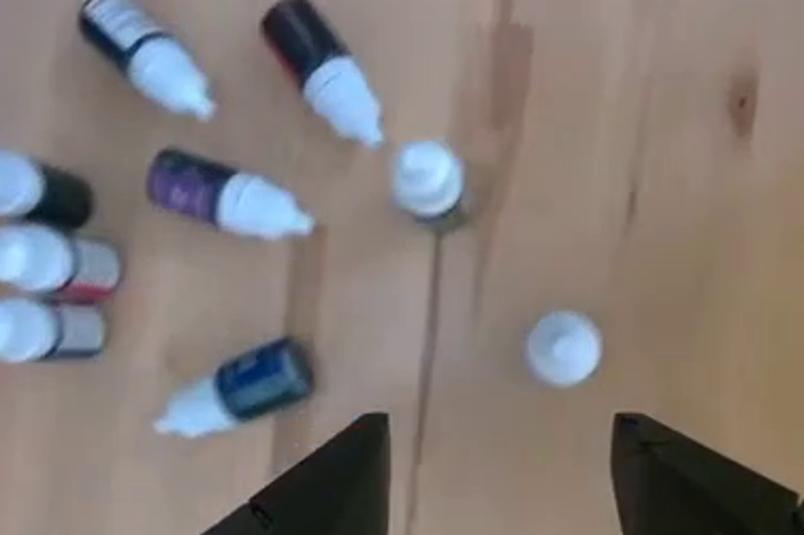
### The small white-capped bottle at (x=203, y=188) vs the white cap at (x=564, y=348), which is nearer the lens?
That would be the white cap.

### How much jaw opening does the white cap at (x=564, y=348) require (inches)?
Looks like 0.7 in.

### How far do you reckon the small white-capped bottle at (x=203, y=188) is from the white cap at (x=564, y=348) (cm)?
11.3 cm

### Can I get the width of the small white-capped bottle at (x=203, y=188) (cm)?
That'd be about 1.7 cm.

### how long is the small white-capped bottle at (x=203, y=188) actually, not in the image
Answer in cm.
It's 4.9 cm long.

